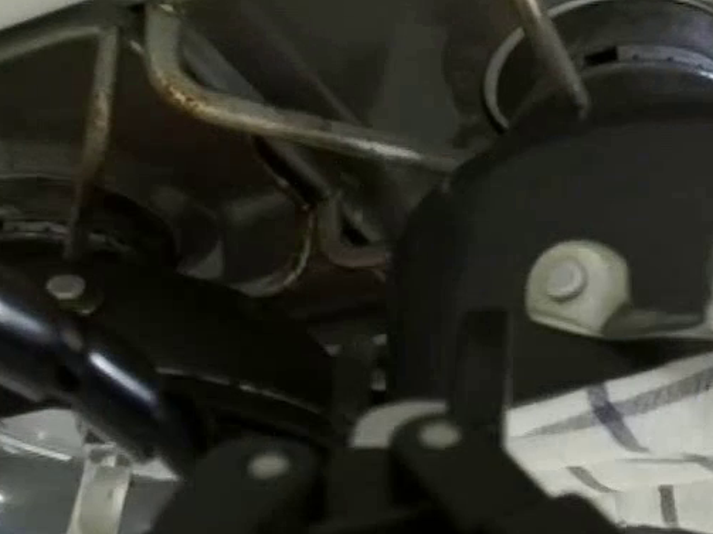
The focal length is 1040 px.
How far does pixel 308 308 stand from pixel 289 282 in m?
0.02

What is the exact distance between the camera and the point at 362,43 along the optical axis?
0.31m

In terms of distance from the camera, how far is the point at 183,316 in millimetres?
331

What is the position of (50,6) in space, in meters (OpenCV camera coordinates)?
(-0.082, -0.071, 0.300)

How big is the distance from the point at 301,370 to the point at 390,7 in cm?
11.9

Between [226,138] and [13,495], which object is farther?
[13,495]

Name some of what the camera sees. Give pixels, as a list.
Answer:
- pot [529, 184]

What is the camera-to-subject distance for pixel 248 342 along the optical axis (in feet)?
1.10

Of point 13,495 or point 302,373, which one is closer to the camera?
point 302,373

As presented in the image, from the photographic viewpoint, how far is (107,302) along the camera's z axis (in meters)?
0.32

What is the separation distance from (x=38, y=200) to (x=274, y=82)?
0.11 meters

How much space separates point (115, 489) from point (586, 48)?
0.675 feet

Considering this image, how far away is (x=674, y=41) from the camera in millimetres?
300

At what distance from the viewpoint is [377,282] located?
1.261 feet

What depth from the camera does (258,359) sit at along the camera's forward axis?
0.33m

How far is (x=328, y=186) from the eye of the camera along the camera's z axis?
36.9 cm

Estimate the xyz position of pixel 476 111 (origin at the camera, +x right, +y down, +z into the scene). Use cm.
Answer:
(4.0, -5.2, 34.4)
